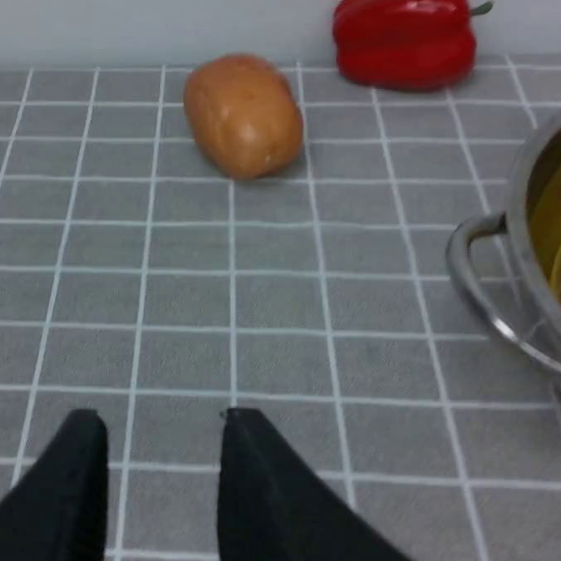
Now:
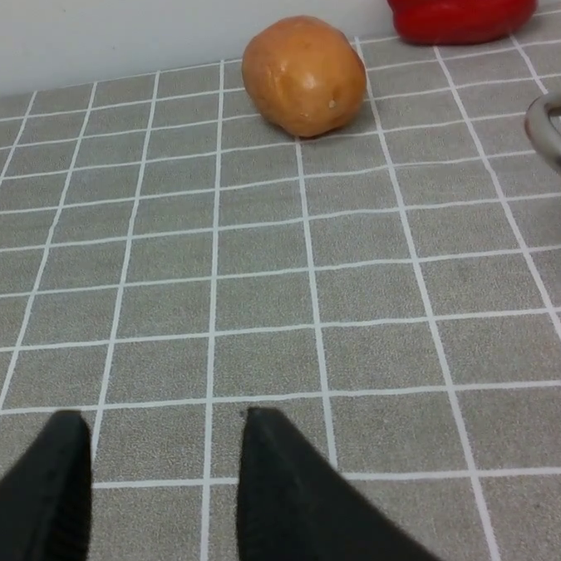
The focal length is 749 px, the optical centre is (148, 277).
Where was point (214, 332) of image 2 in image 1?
[135, 389]
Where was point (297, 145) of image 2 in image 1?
[230, 184]
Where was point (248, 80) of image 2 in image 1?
[190, 110]
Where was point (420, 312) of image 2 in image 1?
[328, 391]
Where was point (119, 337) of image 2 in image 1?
[41, 383]
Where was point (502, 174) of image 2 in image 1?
[418, 249]
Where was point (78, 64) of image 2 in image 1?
[17, 49]
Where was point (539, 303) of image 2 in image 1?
[436, 396]
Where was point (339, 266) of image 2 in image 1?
[259, 330]
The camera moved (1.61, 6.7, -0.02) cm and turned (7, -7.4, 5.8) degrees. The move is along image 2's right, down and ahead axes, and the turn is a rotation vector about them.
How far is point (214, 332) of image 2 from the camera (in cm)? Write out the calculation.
In image 1: (135, 389)
Lens distortion: small
Without the rotation = (135, 389) rotated by (-7, 7.4, -5.8) degrees = (250, 482)
Shift in y = 482 − 332 = 150 px
Pixels from centre = 482 − 277 = 205 px
Depth = (focal length × move down − pixels from centre × move ahead) ÷ shift = (749 × 6.7 − 205 × (-0.02)) ÷ 150 = (5018.3 − (-4.1)) ÷ 150 = 5022.4 ÷ 150 = 33.5 cm
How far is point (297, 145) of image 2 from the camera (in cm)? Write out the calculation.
In image 1: (230, 184)
Lens distortion: small
Without the rotation = (230, 184) rotated by (-7, 7.4, -5.8) degrees = (323, 262)
Shift in y = 262 − 145 = 117 px
Pixels from centre = 262 − 277 = -15 px
Depth = (focal length × move down − pixels from centre × move ahead) ÷ shift = (749 × 6.7 − (-15) × (-0.02)) ÷ 117 = (5018.3 − 0.3) ÷ 117 = 5018 ÷ 117 = 42.9 cm
